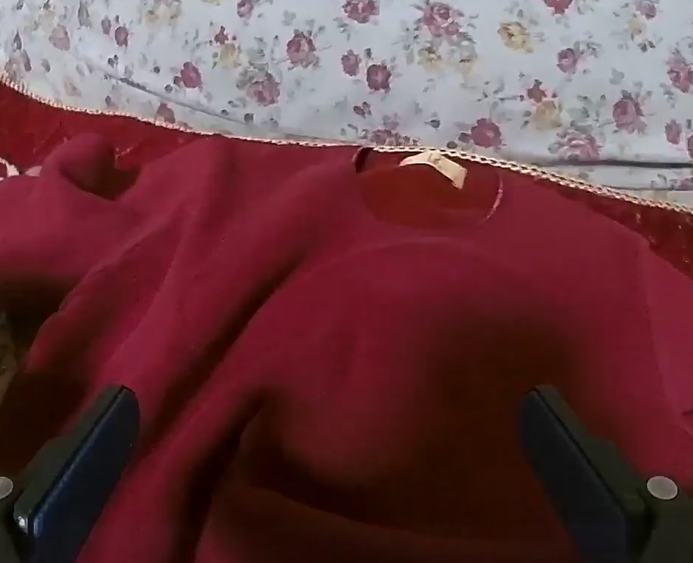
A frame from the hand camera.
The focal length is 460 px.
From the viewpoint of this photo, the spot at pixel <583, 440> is 87 mm away.
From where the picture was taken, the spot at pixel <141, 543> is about 140 mm away.
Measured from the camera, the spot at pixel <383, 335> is 204 mm away.
